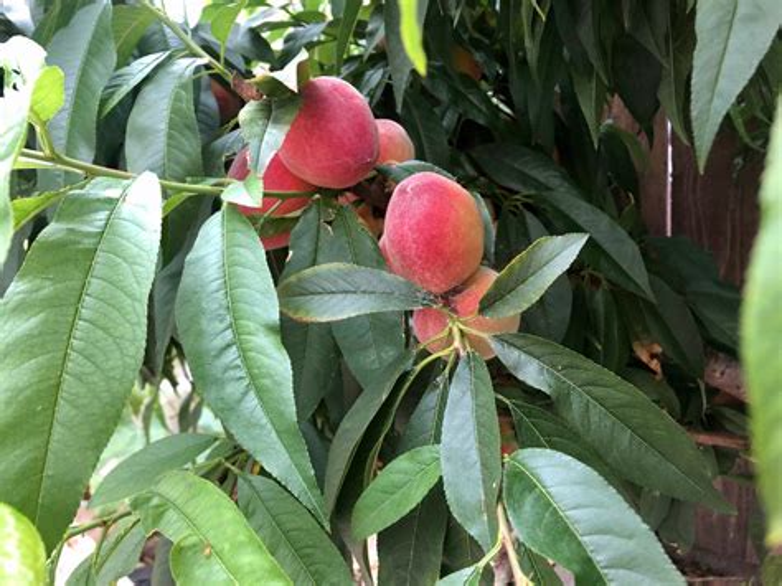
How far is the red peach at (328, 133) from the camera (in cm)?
57.7
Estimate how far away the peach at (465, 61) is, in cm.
85.0
